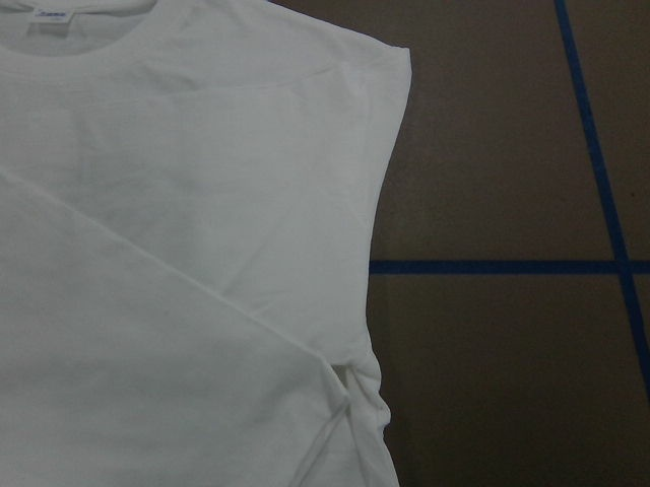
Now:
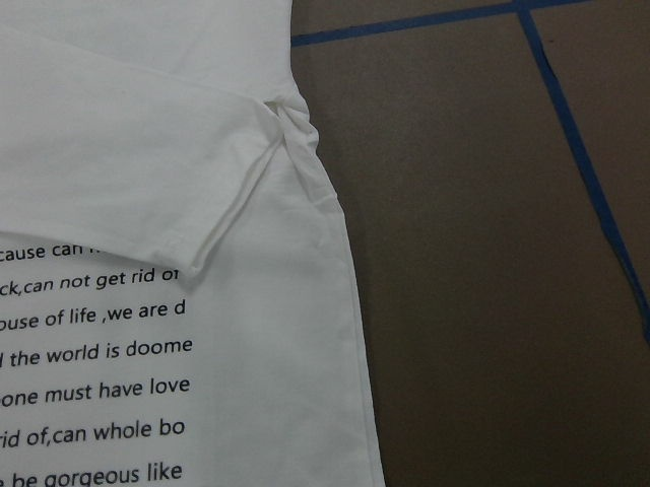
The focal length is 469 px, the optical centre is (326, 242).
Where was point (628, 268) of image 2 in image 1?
out of view
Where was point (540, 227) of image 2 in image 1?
out of view
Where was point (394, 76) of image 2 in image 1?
[478, 340]
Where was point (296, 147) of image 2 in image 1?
[363, 431]
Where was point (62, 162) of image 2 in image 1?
[82, 399]
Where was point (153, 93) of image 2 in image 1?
[202, 318]
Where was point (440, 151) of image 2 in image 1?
[521, 454]
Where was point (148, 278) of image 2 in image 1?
out of view
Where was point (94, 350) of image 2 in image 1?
out of view
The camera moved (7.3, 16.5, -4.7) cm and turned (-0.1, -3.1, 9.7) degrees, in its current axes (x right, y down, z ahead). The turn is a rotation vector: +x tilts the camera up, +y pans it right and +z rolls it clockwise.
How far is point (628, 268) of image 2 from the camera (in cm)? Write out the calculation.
Match in image 1: out of view, so can't triangulate
Estimated depth ≈ 28.5 cm
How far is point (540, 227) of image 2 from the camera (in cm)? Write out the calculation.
Match in image 1: out of view, so can't triangulate
Estimated depth ≈ 29.7 cm
